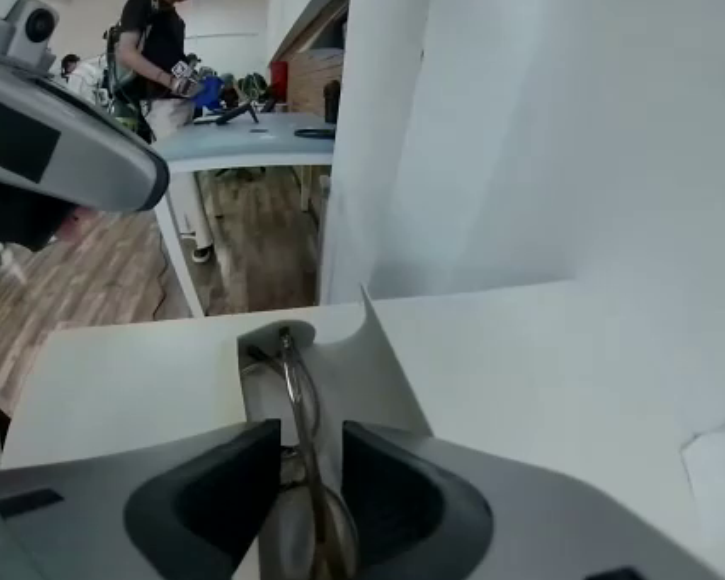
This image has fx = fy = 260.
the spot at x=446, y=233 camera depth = 0.512 m
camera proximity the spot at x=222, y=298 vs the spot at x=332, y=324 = the spot at x=332, y=324
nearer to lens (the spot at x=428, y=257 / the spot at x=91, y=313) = the spot at x=428, y=257
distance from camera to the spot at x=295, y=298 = 1.256 m
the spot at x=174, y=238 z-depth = 0.730 m
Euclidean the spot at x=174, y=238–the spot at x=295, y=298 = 0.648 m
